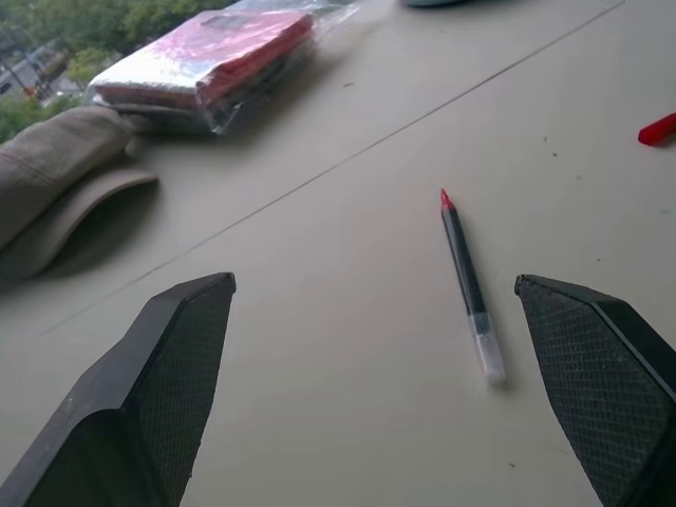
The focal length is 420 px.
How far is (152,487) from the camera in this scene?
6.2 cm

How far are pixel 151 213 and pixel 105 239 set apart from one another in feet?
0.13

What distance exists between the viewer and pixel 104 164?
35.2 centimetres

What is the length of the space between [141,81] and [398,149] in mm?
250

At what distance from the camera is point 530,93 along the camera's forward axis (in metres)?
0.32

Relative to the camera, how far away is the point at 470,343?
19.3 centimetres

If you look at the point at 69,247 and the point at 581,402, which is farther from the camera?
the point at 69,247

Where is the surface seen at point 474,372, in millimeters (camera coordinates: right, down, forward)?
(60, 52, 184)

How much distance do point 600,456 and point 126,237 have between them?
32.7 centimetres

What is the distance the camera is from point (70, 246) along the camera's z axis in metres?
0.33

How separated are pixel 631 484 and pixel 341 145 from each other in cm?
30.0

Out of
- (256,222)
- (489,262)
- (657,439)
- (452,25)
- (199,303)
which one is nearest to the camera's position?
(657,439)

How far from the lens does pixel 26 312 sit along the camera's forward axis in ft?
0.93

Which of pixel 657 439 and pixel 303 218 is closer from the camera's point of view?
pixel 657 439

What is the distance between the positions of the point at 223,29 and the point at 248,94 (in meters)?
0.10

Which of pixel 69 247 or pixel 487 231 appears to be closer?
pixel 487 231

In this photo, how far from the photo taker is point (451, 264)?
227mm

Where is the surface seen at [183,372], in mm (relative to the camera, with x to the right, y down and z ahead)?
(-27, 20, 71)

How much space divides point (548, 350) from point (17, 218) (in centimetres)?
34.9

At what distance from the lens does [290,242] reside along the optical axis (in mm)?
268

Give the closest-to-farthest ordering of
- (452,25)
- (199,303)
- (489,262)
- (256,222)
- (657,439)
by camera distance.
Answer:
(657,439), (199,303), (489,262), (256,222), (452,25)

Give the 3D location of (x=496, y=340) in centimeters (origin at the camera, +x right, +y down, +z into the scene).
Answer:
(7.3, 4.0, 19.2)

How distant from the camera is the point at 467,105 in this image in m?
0.33
